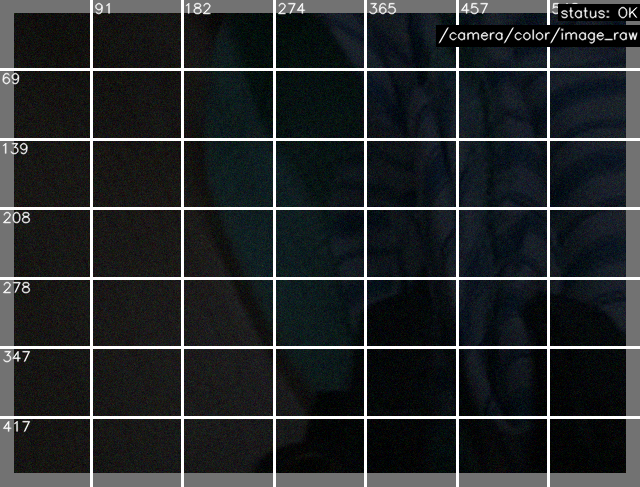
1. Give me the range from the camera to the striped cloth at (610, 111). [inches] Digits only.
5.0
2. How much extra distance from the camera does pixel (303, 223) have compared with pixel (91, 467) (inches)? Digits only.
0.9
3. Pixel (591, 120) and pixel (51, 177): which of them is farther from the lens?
pixel (51, 177)
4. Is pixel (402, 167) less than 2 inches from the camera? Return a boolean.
False
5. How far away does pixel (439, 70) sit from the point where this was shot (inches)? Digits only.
4.5
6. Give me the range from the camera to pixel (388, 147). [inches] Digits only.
4.6
